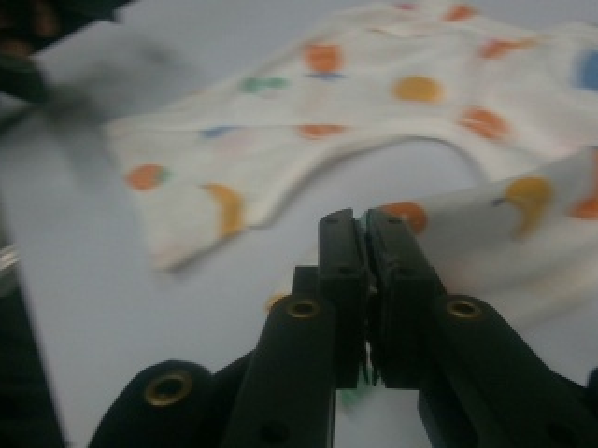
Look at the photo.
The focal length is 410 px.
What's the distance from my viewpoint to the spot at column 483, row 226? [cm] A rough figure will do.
16cm

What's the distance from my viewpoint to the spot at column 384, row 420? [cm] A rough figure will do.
16cm

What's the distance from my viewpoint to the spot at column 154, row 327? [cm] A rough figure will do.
21cm

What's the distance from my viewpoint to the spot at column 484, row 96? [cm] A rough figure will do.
22cm

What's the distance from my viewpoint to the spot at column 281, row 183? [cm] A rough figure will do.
23cm

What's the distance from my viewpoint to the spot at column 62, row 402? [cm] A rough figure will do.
20cm

